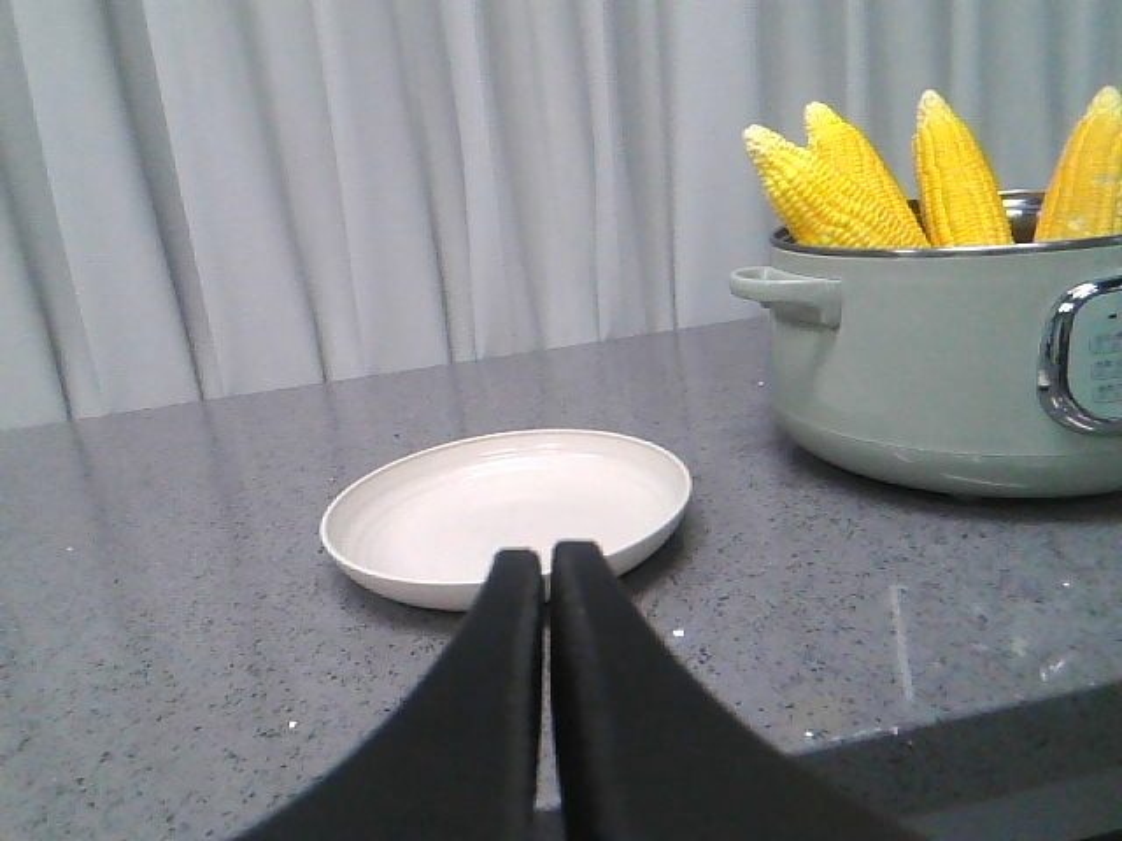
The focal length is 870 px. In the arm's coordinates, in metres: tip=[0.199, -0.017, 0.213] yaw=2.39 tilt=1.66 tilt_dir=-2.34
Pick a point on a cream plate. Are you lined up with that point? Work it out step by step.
Cream plate: pixel (505, 512)
Where the gripper would land, going straight down: below the picture
Gap right in the picture ≈ -0.029 m
Gap up in the picture ≈ 0.348 m
Picture right, in the arm's axes = (cos(yaw), sin(yaw)) = (cos(2.39), sin(2.39)) = (-0.731, 0.683)
Picture up, in the arm's axes = (-sin(yaw), cos(yaw)) = (-0.683, -0.731)
Move = gap right · picture right + gap up · picture up = -0.029 · (-0.731, 0.683) + 0.348 · (-0.683, -0.731) = (-0.216, -0.274) m
Goal = tip + move = (0.199, -0.017) + (-0.216, -0.274) = (-0.017, -0.291) m
Length of the move = √((-0.216)² + (-0.274)²) = 0.349 m
Lined up (within 0.02 m)? 0.349 ≥ 0.02, so no
